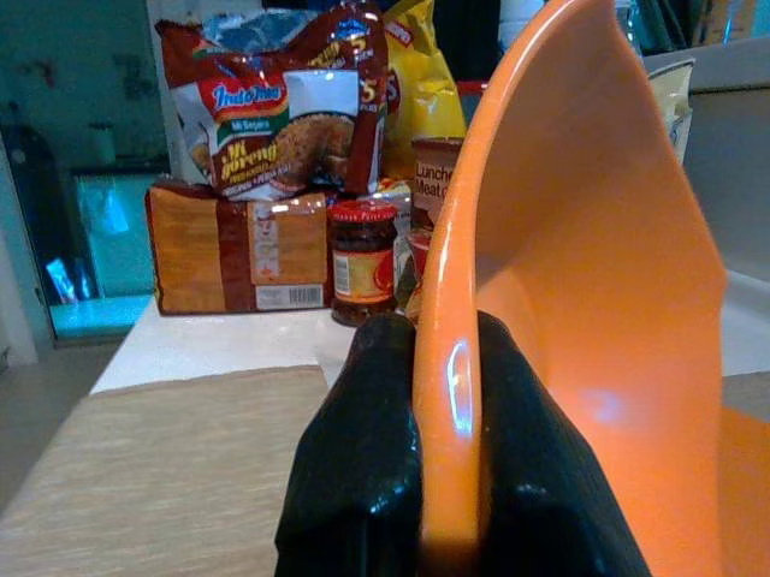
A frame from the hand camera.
[INFO] object length the wrapped brown loaf at (x=235, y=254): 15.8 centimeters
[INFO] grip width for the wrapped brown loaf at (x=235, y=254): 10.5 centimeters
[INFO] estimated 3D distance, the wrapped brown loaf at (x=235, y=254) to the noodle packet at (x=284, y=108): 13.6 centimeters
[INFO] the noodle packet at (x=284, y=108) range from camera: 41.6 centimeters
[INFO] the red lid at (x=362, y=212) depth: 42.0 centimeters
[INFO] the wrapped brown loaf at (x=235, y=254) distance to camera: 44.6 centimeters
